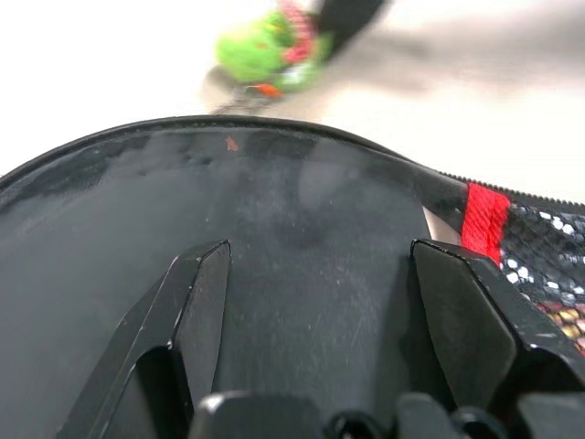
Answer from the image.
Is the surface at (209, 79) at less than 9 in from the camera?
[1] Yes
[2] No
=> [1] Yes
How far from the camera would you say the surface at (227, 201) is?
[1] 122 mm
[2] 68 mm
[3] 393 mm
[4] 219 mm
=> [1] 122 mm
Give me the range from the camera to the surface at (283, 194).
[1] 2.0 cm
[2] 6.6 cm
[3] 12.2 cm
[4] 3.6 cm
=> [3] 12.2 cm
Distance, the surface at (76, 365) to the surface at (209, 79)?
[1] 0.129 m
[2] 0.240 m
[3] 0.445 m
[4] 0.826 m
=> [1] 0.129 m
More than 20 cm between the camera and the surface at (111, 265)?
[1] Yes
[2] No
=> [2] No
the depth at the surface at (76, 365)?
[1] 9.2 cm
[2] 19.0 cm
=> [1] 9.2 cm
